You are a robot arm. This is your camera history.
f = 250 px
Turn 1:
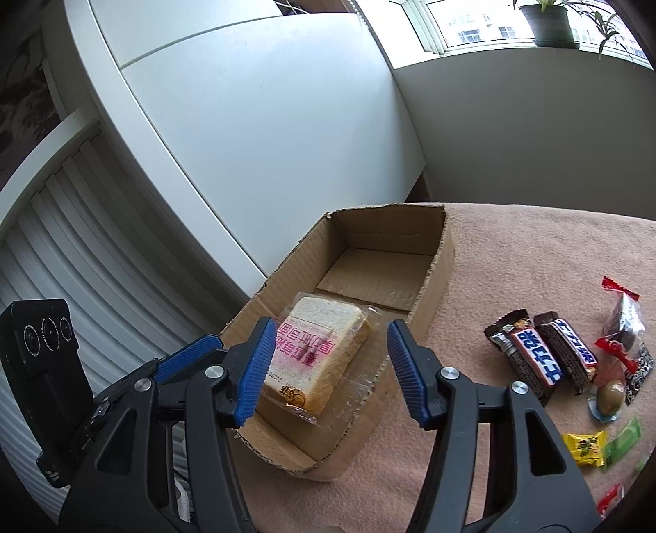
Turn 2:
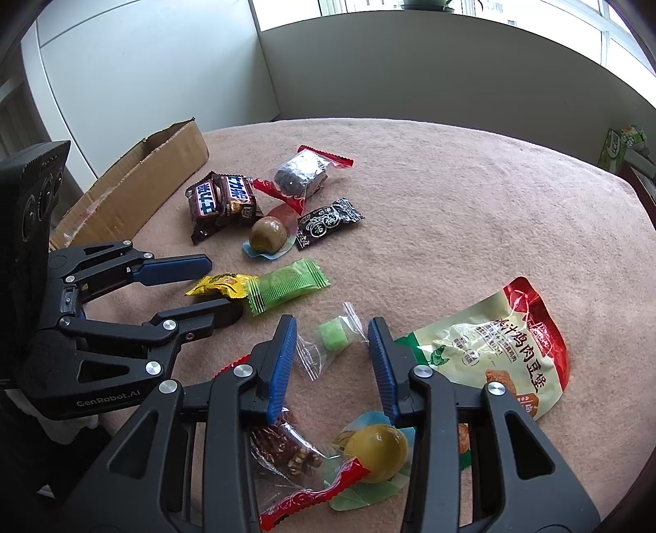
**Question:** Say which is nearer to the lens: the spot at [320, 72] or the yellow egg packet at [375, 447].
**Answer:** It looks like the yellow egg packet at [375, 447] is nearer.

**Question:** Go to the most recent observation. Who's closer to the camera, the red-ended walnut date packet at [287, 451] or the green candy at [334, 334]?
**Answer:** The red-ended walnut date packet, by the look of it.

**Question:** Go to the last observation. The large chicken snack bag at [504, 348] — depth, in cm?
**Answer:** 8.9 cm.

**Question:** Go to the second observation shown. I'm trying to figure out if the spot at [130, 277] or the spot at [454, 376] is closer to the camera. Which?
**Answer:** The spot at [454, 376], I think.

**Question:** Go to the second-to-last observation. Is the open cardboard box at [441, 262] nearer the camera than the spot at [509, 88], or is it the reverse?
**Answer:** The nearer one is the open cardboard box at [441, 262].

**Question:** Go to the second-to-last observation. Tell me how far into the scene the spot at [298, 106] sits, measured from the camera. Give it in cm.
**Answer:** Depth: 35.4 cm.

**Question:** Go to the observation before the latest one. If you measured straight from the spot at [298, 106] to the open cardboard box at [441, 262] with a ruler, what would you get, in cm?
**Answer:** Approximately 32.9 cm.

